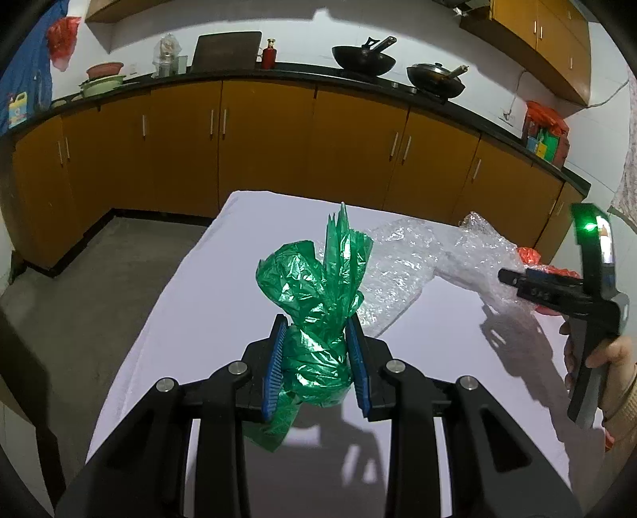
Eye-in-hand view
Given the surface at (338, 81) and the white table at pixel (167, 319), the farther one from the lens is the surface at (338, 81).
Given the surface at (194, 147) and the crumpled green plastic bag at pixel (315, 287), the farther one from the lens is the surface at (194, 147).
Given the surface at (477, 104) and the surface at (229, 318), the farther one from the lens is the surface at (477, 104).
Given the surface at (399, 308) and the surface at (297, 49), the farther one from the lens is the surface at (297, 49).
From the look of it, the surface at (315, 133) is 88.4 cm from the camera.
The direct distance between the white table at pixel (167, 319) and the crumpled green plastic bag at pixel (315, 287) works out to 15.4 cm.
Straight-line distance, the surface at (477, 104) to the surface at (315, 133): 124.0 cm.
